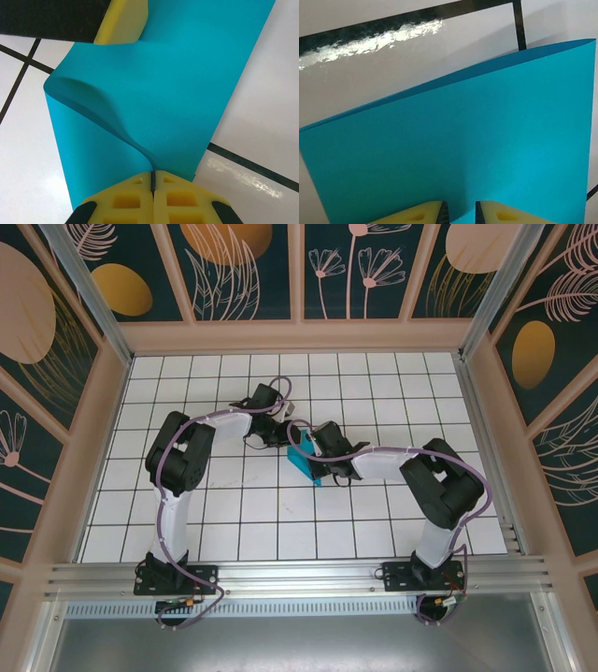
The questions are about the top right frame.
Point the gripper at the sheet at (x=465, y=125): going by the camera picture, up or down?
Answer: up
